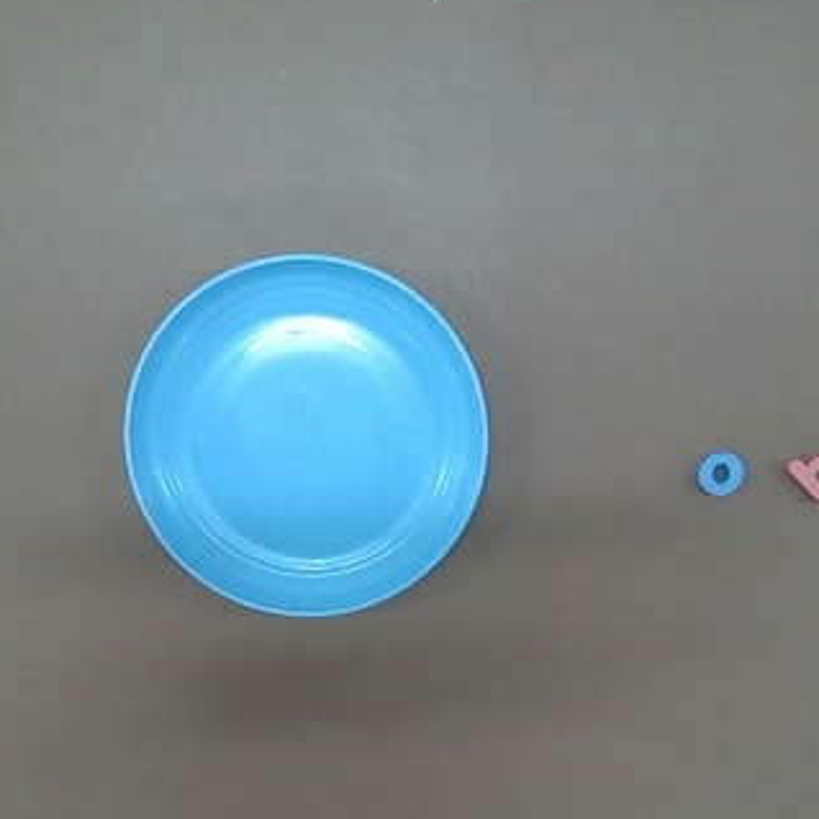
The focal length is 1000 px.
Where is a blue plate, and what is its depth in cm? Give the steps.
Position in the image: (304, 419)
Opposite edges: (127, 435), (486, 435)
Size in the image = 486 - 127 = 359 px
Actual size ≈ 19.6 cm
Depth = focal length · actual size / size in the image = 1000 · 19.6 / 359 = 54.6 cm
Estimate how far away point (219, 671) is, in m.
0.592
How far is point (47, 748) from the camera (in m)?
0.602
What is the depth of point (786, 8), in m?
0.514
